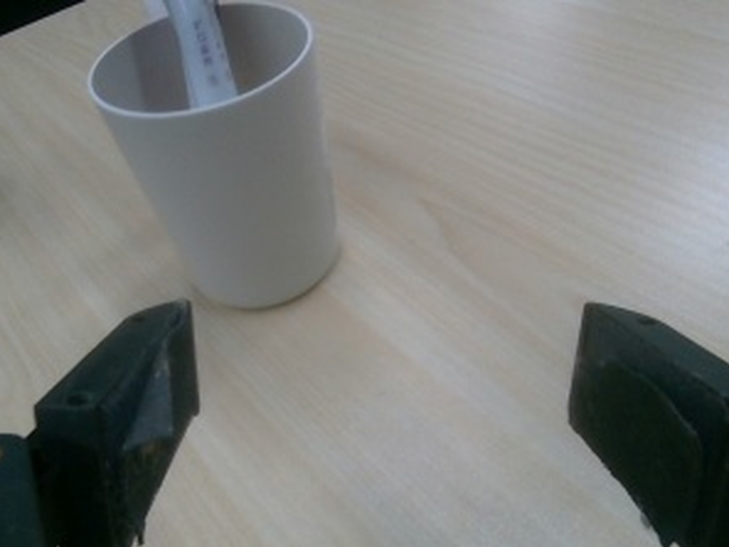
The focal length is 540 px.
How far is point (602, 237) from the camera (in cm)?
23.2
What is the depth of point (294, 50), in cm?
19.6
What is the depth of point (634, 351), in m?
0.083
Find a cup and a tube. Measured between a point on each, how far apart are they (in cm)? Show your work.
Cup: at (232, 186), depth ≈ 18.0 cm
Tube: at (195, 38), depth ≈ 17.2 cm
Offset across the image ≈ 4.8 cm
Depth offset = 18.0 - 17.2 = 0.8 cm
Straight-line distance = √(offset across the image² + depth offset²) = √(4.8² + 0.8²) = 4.9 cm
